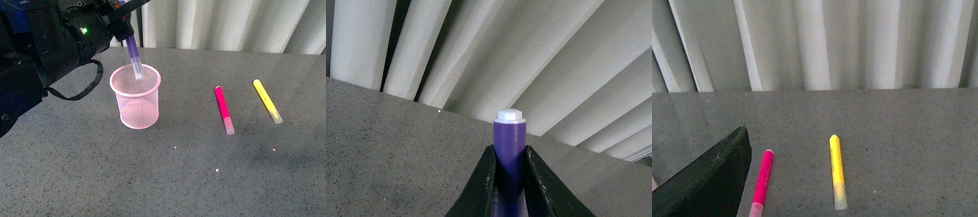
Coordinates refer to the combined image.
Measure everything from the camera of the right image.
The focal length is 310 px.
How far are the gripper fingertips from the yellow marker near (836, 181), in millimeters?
366 mm
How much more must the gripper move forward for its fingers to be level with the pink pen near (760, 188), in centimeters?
21.0 cm
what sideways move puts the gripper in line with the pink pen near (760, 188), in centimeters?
left: 12.9 cm
